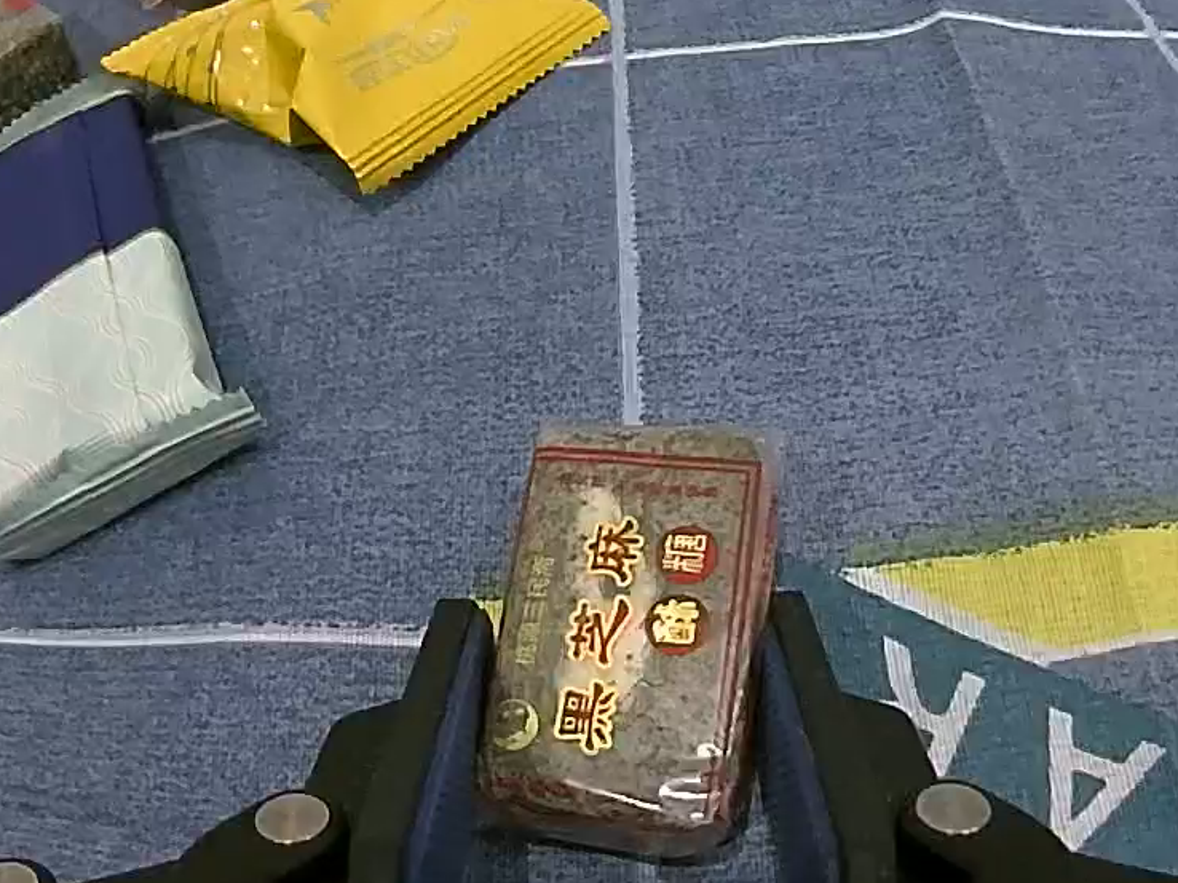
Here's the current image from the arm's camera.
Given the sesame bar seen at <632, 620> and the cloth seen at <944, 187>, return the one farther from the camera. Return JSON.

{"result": "cloth"}

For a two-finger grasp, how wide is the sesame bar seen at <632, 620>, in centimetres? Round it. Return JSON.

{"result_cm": 3}

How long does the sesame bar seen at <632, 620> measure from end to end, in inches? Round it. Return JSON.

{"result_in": 2}

